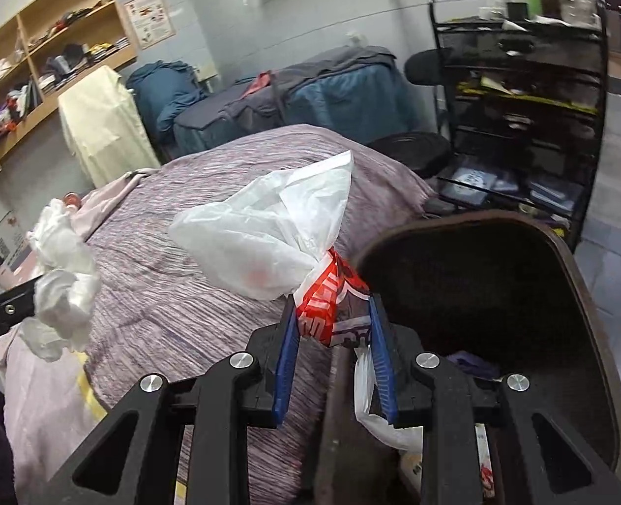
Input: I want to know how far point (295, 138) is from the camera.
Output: about 40.6 cm
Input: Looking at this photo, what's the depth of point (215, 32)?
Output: about 213.4 cm
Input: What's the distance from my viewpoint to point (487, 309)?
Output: about 32.0 cm
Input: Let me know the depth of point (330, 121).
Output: about 88.1 cm
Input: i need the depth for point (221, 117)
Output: about 97.3 cm
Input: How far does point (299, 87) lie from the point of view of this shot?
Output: about 82.2 cm
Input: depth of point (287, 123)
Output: about 86.4 cm
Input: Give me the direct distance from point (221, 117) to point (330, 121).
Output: about 40.3 cm
